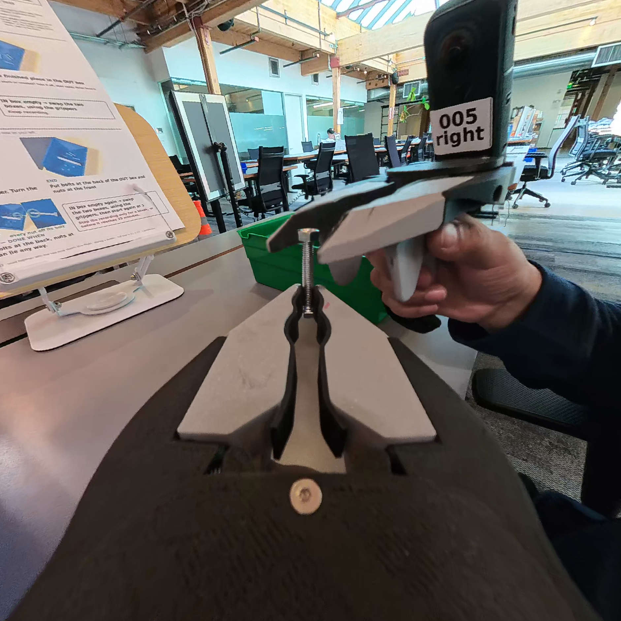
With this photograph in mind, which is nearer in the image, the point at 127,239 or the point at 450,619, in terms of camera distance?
the point at 450,619

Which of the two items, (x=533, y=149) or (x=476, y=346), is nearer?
(x=476, y=346)

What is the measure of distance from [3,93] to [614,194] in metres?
6.234

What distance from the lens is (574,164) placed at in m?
4.522

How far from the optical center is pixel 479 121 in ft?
0.558

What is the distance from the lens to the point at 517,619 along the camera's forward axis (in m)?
0.037

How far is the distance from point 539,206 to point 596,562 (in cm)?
481.4

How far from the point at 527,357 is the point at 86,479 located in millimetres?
390

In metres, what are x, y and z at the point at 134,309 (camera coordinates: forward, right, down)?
(0.456, -0.305, -0.002)

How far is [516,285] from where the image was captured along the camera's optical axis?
7.58 inches

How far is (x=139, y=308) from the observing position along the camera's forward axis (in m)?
0.458

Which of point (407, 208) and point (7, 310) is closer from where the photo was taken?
point (407, 208)

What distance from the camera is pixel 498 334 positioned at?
22.2cm

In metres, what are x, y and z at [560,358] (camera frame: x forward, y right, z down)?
(0.225, 0.210, 0.041)

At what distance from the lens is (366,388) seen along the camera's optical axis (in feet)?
0.250

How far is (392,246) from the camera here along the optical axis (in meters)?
0.128

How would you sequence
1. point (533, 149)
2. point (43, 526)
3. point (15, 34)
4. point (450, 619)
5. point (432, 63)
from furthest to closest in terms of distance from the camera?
point (533, 149), point (15, 34), point (43, 526), point (432, 63), point (450, 619)

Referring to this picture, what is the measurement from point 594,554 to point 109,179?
0.679m

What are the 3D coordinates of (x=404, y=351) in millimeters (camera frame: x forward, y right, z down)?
(90, 32, 14)

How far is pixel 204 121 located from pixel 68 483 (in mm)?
1036

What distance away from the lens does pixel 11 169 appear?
326 millimetres

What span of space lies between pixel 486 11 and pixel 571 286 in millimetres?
195

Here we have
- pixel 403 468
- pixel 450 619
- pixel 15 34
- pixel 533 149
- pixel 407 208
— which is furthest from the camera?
pixel 533 149
